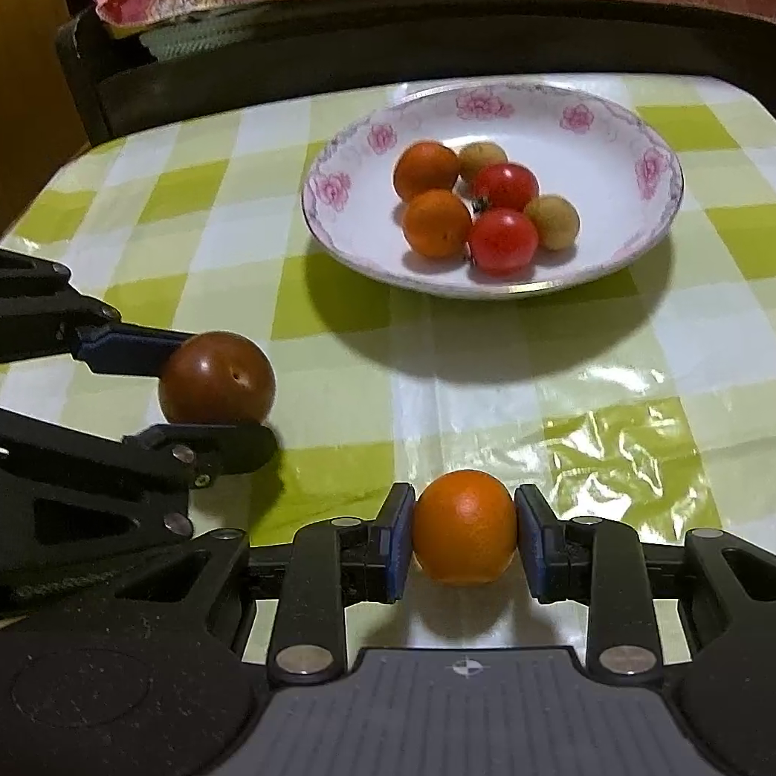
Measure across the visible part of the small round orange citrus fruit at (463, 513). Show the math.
Actual size ≈ 2.9 cm
Edges: (460, 469), (470, 586)
Size in the image = √((470 − 460)² + (586 − 469)²) = 117 px
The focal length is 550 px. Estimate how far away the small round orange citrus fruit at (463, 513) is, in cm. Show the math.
Depth = focal length × actual size / size in the image = 550 × 2.9 / 117 = 13.6 cm
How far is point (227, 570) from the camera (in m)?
0.074
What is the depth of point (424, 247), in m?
0.240
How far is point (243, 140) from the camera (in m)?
0.342
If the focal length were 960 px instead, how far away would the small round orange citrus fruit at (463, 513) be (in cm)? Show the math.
Depth = focal length × actual size / size in the image = 960 × 2.9 / 117 = 23.8 cm
